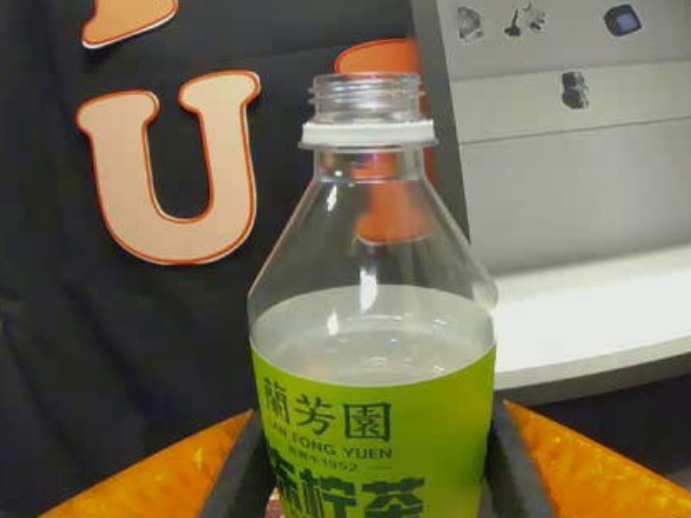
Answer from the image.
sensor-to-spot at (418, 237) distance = 4 inches
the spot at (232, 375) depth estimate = 34 inches
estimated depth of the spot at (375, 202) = 4 inches
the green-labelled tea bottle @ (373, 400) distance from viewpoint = 4 inches
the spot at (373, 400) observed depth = 4 inches
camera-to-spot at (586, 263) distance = 21 inches
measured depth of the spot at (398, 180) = 4 inches
